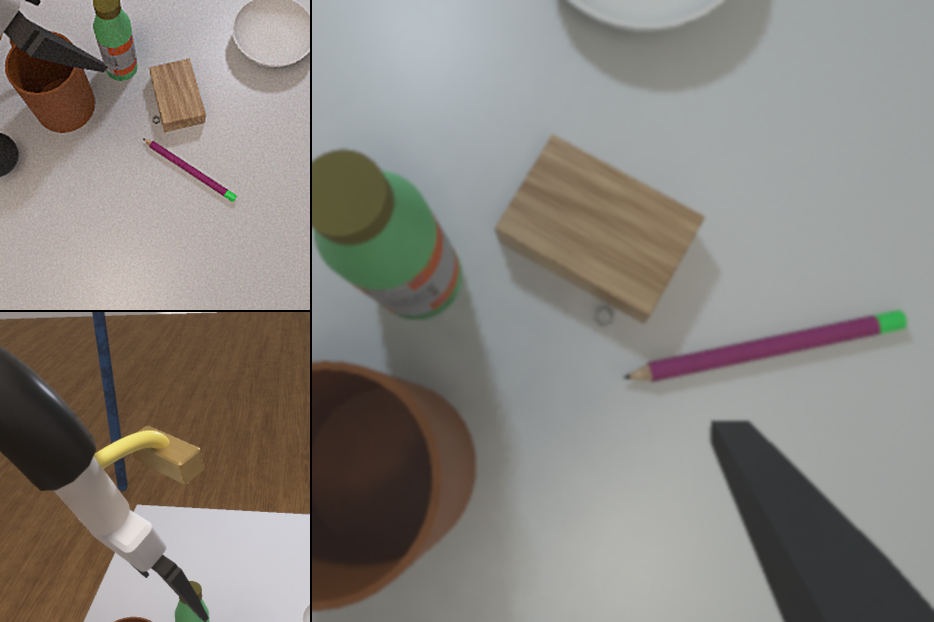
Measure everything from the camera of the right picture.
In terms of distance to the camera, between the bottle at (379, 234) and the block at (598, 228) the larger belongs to the block.
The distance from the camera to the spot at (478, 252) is 38.4 centimetres.
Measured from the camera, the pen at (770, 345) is 37.7 centimetres away.
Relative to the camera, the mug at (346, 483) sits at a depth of 35.7 centimetres.
